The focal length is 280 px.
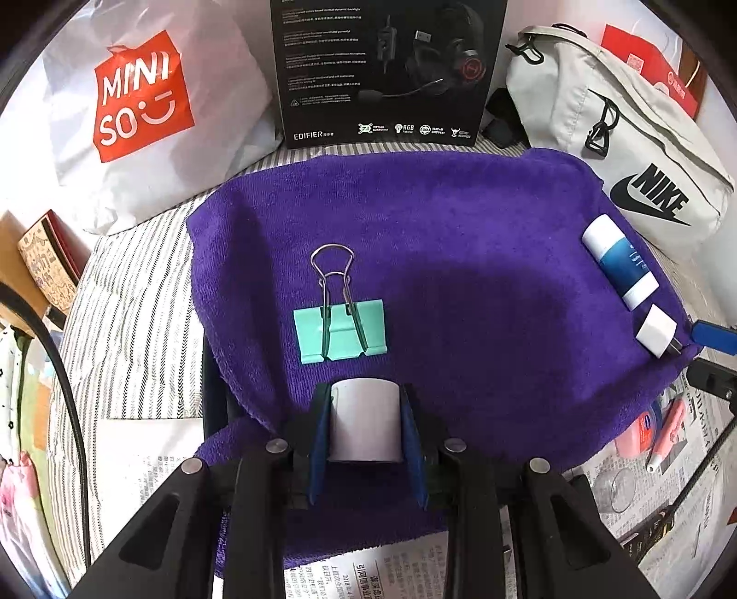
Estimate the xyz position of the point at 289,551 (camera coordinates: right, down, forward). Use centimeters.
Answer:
(-3.2, 10.0, 8.9)

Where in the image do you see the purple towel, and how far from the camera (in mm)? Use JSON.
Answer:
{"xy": [461, 221], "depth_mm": 186}

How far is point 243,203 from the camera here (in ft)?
0.522

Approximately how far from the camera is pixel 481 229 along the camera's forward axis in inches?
7.21

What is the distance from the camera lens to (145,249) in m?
0.183

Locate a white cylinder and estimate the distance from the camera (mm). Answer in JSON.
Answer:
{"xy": [366, 422], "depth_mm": 96}

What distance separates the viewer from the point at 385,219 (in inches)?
7.24

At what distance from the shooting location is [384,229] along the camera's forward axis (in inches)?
7.05

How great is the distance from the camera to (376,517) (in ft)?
0.330

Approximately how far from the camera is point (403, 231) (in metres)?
0.178

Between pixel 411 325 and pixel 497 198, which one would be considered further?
pixel 497 198

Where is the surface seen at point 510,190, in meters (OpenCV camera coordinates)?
(0.124, -0.110, 0.199)

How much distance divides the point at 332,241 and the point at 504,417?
14.2 cm

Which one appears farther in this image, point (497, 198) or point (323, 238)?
point (497, 198)

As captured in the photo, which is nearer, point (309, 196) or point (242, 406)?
point (242, 406)

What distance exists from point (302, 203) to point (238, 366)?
11.6cm

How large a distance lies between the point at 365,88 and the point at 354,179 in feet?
0.392

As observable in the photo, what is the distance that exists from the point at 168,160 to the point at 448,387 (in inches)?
9.73

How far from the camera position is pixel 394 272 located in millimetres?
162
